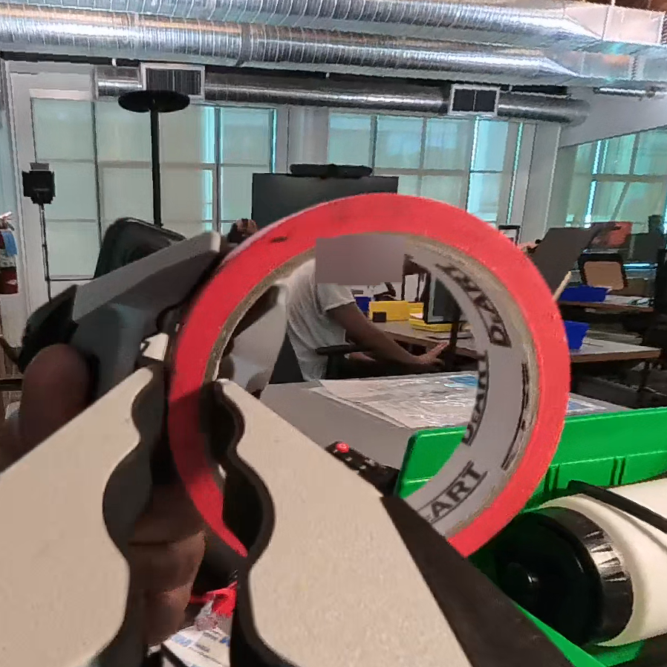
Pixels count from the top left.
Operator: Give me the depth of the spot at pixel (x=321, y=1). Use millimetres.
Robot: It's about 4817 mm away.
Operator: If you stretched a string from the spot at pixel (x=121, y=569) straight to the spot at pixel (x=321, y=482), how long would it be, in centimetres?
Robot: Best guess: 3.7 cm.
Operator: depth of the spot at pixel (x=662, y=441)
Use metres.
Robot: Close to 0.400 m.
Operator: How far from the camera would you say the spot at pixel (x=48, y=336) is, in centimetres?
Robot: Depth: 19.2 cm.
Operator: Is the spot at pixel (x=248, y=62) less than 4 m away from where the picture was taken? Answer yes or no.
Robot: no
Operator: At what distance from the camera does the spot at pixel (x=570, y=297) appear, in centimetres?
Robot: About 487.9 cm from the camera.
